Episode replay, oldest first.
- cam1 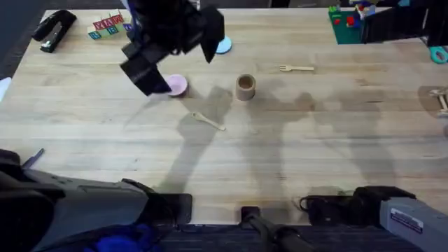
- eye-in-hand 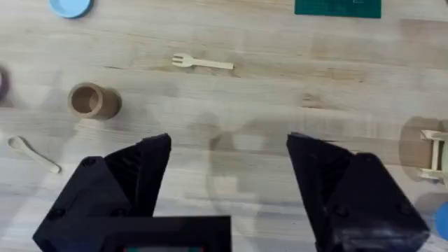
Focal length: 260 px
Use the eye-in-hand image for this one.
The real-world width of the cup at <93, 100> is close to 55mm.
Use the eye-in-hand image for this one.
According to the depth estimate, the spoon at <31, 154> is 462mm from the camera.
